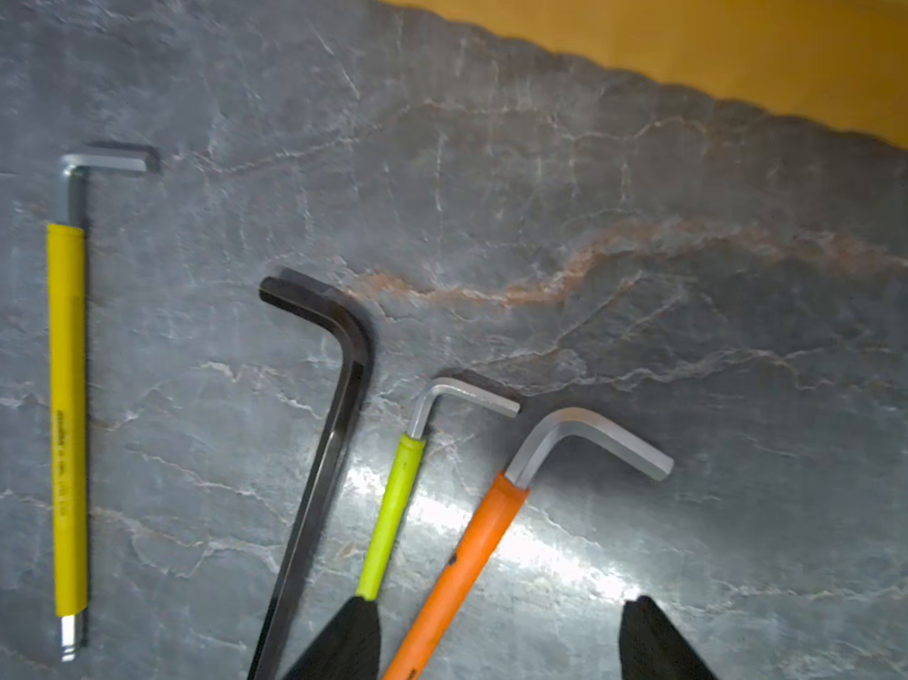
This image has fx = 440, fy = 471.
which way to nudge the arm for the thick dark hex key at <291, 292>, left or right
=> Left
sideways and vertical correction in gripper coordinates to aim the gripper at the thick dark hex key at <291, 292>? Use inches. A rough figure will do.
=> Left: 3 inches and up: 2 inches
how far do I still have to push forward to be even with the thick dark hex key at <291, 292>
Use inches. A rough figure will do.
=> About 3 inches
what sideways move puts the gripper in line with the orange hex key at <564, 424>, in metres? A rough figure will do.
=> Right: 0.02 metres
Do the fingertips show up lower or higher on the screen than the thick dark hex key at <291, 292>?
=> Lower
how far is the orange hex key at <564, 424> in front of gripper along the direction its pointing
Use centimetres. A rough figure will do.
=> About 5 centimetres
